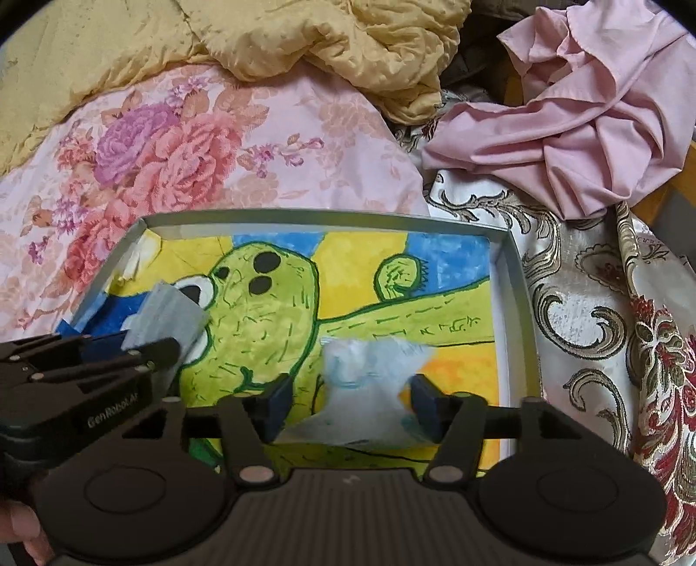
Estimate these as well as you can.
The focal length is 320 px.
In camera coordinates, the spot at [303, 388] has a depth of 0.200 metres.
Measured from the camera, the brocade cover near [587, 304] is 0.179 metres away.
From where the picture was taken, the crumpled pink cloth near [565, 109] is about 0.205 metres away.
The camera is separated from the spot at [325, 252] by 0.259 metres.
